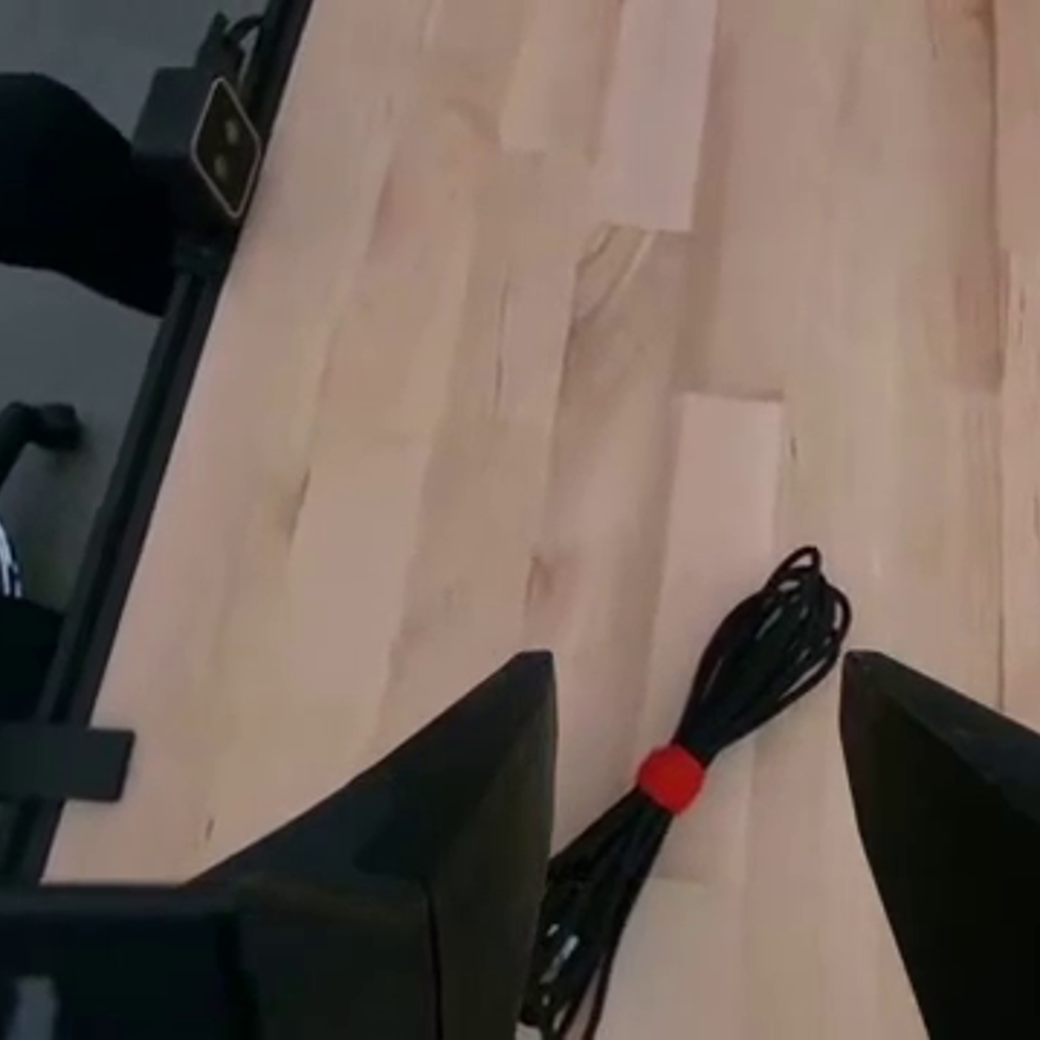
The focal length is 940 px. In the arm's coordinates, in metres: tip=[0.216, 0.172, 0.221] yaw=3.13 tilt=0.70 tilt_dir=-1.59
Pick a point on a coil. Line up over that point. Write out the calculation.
Coil: pixel (699, 734)
Spot straight below the gripper: (644, 800)
Error right in the image ≈ 0.019 m
Error up in the image ≈ 0.022 m
Image right, in the arm's axes = (cos(yaw), sin(yaw)) = (cos(3.13), sin(3.13)) = (-1.000, 0.012)
Image up, in the arm's axes = (-sin(yaw), cos(yaw)) = (-0.012, -1.000)
Move = error right × image right + error up × image up = 0.019 × (-1.000, 0.012) + 0.022 × (-0.012, -1.000) = (-0.019, -0.022) m
New position = tip + move = (0.216, 0.172) + (-0.019, -0.022) = (0.197, 0.150) m
Distance to move = √((-0.019)² + (-0.022)²) = 0.029 m
Lined up already (within 0.02 m)? 0.029 ≥ 0.02, so no
